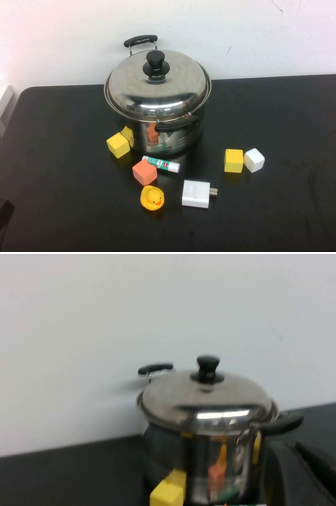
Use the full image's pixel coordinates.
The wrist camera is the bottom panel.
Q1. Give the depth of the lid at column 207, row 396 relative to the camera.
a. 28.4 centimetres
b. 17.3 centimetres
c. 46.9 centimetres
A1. c

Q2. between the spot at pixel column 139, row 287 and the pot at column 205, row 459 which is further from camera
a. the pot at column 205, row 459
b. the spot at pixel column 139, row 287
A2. b

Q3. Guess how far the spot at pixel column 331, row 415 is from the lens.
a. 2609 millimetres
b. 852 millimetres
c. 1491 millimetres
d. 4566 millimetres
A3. b

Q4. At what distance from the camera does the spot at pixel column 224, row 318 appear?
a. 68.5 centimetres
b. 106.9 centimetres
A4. a

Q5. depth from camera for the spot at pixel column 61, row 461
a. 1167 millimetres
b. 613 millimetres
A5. b

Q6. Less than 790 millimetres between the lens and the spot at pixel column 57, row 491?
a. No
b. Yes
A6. b

